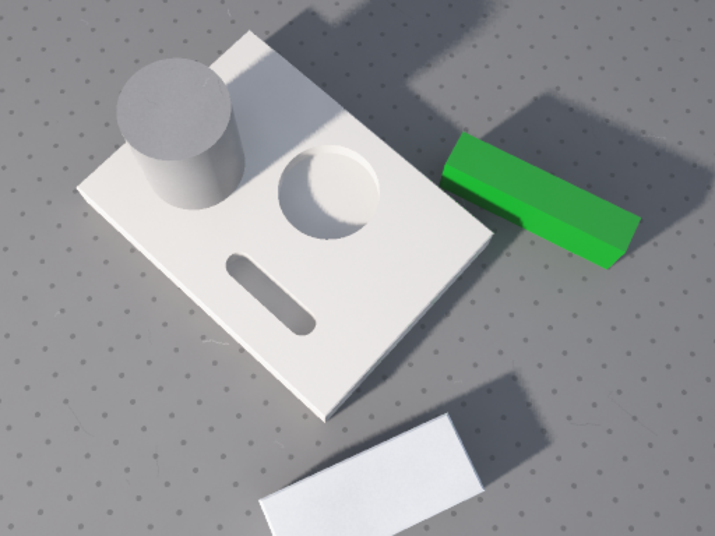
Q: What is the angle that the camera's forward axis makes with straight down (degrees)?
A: 17
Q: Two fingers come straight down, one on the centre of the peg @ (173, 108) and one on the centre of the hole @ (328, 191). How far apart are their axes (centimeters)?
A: 4.8
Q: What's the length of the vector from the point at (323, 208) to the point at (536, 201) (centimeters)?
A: 7.5
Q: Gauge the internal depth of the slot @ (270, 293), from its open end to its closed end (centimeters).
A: 0.7
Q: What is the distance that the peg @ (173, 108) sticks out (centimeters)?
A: 4.1
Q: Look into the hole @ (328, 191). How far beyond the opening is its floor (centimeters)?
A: 0.7
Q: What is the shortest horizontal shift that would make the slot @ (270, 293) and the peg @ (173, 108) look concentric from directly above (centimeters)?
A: 5.5
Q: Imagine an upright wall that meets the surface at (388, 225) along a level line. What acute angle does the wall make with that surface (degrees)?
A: 90
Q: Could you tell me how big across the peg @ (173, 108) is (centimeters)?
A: 3.5
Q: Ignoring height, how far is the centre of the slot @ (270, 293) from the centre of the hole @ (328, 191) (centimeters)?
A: 4.2
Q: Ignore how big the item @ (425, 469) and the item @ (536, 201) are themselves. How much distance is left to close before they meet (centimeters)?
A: 7.6
